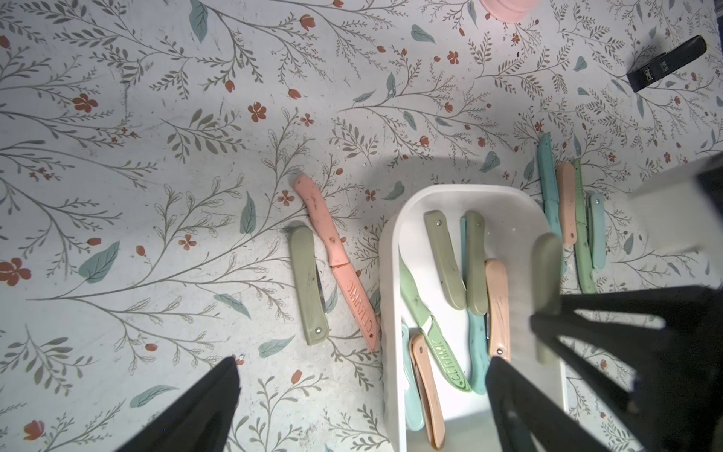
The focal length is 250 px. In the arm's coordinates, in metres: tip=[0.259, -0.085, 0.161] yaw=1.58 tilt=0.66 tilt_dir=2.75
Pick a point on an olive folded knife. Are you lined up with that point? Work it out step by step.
Olive folded knife: at (306, 285)
Going straight down, the gripper lands at: (316, 306)
Offset right in the picture ≈ -0.009 m
Offset up in the picture ≈ 0.017 m
Picture right, in the arm's axes = (cos(yaw), sin(yaw)) = (cos(1.58), sin(1.58)) = (-0.009, 1.000)
Picture up, in the arm's axes = (-sin(yaw), cos(yaw)) = (-1.000, -0.009)
Move = offset right × picture right + offset up × picture up = -0.009 × (-0.009, 1.000) + 0.017 × (-1.000, -0.009) = (-0.017, -0.009) m
New position = tip + move = (0.259, -0.085) + (-0.017, -0.009) = (0.242, -0.094) m
Length of the move = √((-0.017)² + (-0.009)²) = 0.019 m
Lined up (within 0.02 m)? 0.019 < 0.02, so yes
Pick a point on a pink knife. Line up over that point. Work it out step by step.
Pink knife: at (336, 269)
Going straight down, the gripper lands at: (316, 306)
Offset right in the picture ≈ 0.018 m
Offset up in the picture ≈ 0.030 m
Picture right, in the arm's axes = (cos(yaw), sin(yaw)) = (cos(1.58), sin(1.58)) = (-0.009, 1.000)
Picture up, in the arm's axes = (-sin(yaw), cos(yaw)) = (-1.000, -0.009)
Move = offset right × picture right + offset up × picture up = 0.018 × (-0.009, 1.000) + 0.030 × (-1.000, -0.009) = (-0.030, 0.018) m
New position = tip + move = (0.259, -0.085) + (-0.030, 0.018) = (0.229, -0.067) m
Length of the move = √((-0.030)² + 0.018²) = 0.035 m
Lined up to begin with (within 0.02 m)? 0.035 ≥ 0.02, so no
